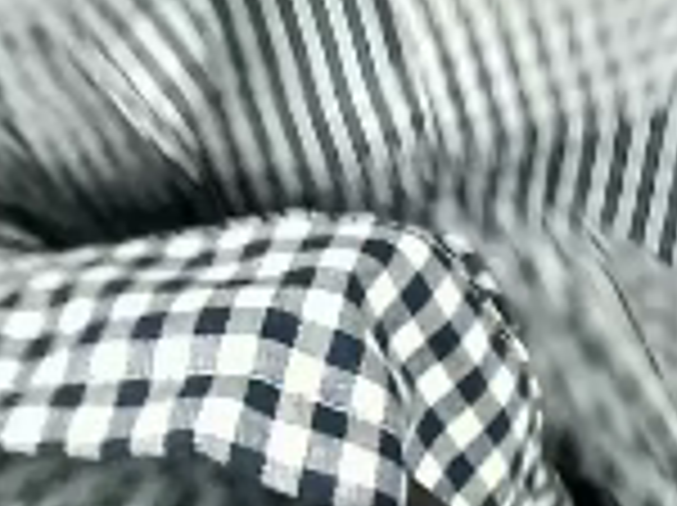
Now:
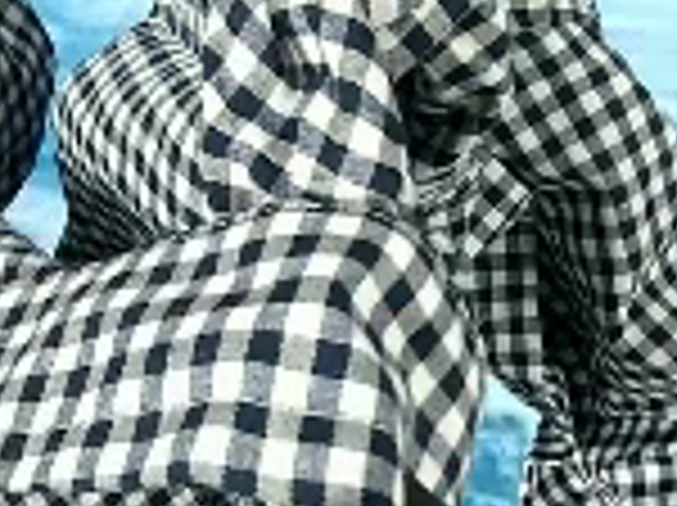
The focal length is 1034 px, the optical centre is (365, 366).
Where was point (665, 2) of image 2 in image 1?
out of view
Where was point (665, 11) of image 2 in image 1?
out of view
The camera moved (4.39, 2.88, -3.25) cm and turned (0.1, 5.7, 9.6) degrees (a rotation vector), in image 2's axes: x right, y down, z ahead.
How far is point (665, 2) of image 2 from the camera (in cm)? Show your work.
In image 1: out of view, so can't triangulate
Depth ≈ 38.2 cm
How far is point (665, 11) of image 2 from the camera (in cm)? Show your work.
In image 1: out of view, so can't triangulate
Depth ≈ 38.2 cm
